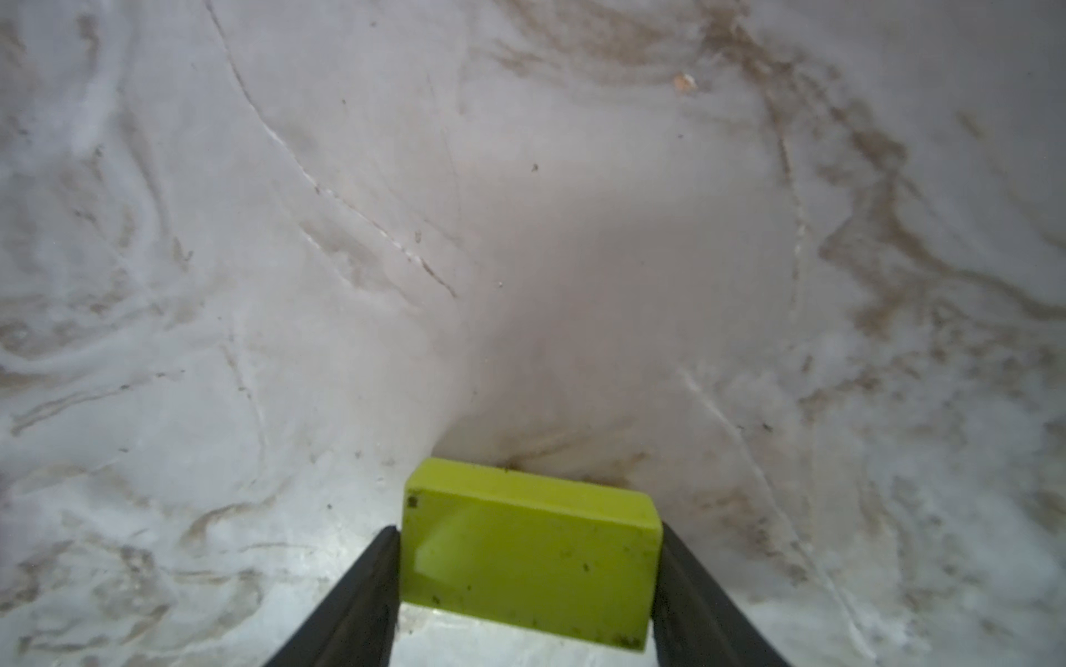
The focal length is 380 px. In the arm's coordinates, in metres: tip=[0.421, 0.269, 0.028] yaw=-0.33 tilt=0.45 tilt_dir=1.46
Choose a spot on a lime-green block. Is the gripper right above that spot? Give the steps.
Lime-green block: pixel (528, 554)
Spot straight below the gripper: (520, 544)
Gap right in the picture ≈ 0.003 m
Gap up in the picture ≈ 0.003 m
Picture right, in the arm's axes = (cos(yaw), sin(yaw)) = (cos(-0.33), sin(-0.33)) = (0.946, -0.324)
Picture up, in the arm's axes = (-sin(yaw), cos(yaw)) = (0.324, 0.946)
Move = gap right · picture right + gap up · picture up = 0.003 · (0.946, -0.324) + 0.003 · (0.324, 0.946) = (0.004, 0.002) m
Target = tip + move = (0.421, 0.269) + (0.004, 0.002) = (0.425, 0.271) m
Length of the move = √(0.004² + 0.002²) = 0.004 m
Lined up (within 0.02 m)? 0.004 < 0.02, so yes
